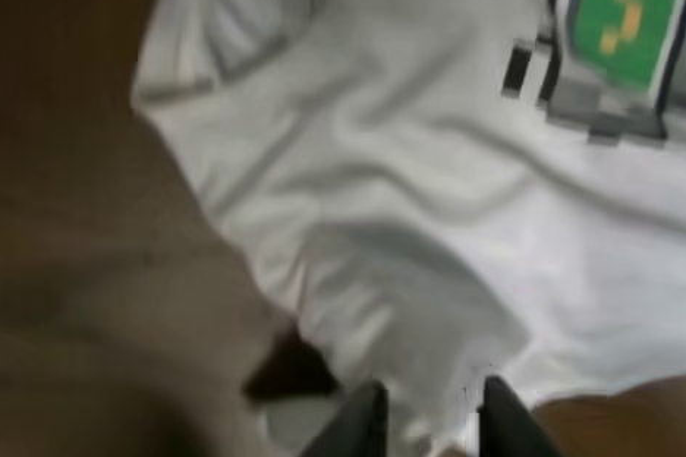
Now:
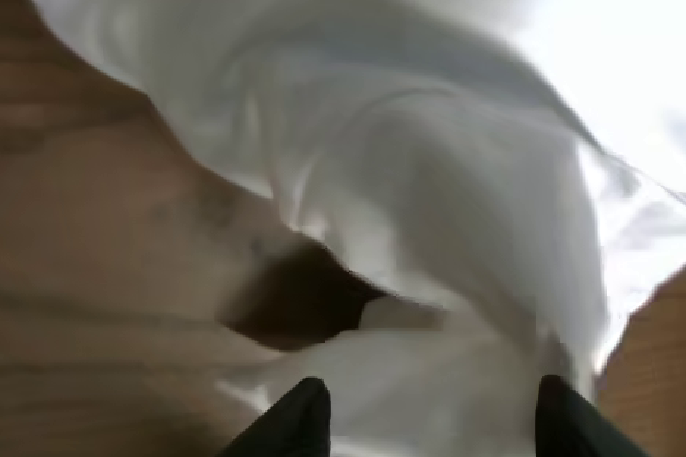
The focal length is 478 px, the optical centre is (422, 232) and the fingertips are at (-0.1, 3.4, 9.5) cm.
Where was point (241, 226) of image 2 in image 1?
[270, 325]
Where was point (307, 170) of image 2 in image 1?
[325, 308]
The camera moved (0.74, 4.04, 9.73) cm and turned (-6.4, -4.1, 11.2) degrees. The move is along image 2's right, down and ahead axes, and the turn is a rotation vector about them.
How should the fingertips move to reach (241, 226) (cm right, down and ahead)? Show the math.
Same point in image 1: (270, 325)
Lens distortion: small
Corrected for the turn = (270, 325) rotated by (6.4, 4.1, -11.2) degrees = (324, 293)
Shift in x = 324 - 241 = 83 px
Pixels from centre = 324 - 422 = -98 px
Depth = (focal length * move right - pixels from centre * move ahead) / shift = (478 * 0.74 - (-98) * 9.73) / 83 = (353.72 - (-953.54)) / 83 = 1307.26 / 83 = 15.8 cm
Right of the camera = (x - centre x) * depth / focal length = (241 - 422) * 15.8 / 478 = -6.0 cm
Down from the camera = (y - centre y) * depth / focal length = (226 - 232) * 15.8 / 478 = -0.2 cm
From the fingertips = (right, down, depth) - fingertips = (-6.0, -0.2, 15.8) - (-0.1, 3.4, 9.5) = (-5.9, -3.6, 6.3) cm
Would closing now pinch that exact spot? no
